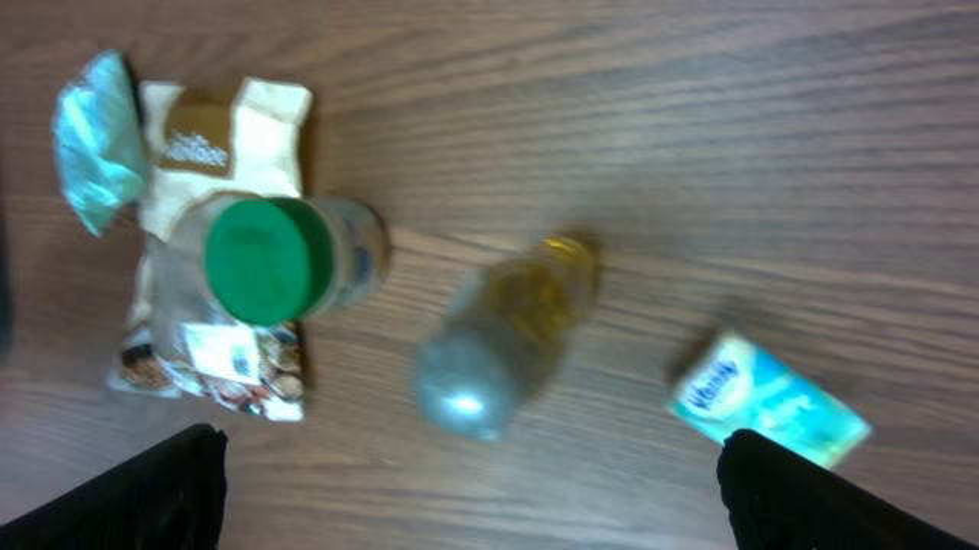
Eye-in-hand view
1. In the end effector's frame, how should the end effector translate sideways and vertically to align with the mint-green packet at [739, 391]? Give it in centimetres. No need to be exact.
The alignment correction needed for the mint-green packet at [739, 391] in the end effector's frame is 12 cm right and 8 cm down.
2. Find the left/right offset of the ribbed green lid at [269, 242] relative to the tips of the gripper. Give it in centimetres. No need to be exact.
For the ribbed green lid at [269, 242]: 11 cm left.
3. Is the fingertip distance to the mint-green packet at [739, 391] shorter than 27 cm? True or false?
True.
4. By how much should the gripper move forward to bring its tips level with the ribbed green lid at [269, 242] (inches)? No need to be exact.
Still 6 in.
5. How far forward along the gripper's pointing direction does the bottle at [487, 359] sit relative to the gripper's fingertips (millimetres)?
About 39 mm, forward only.
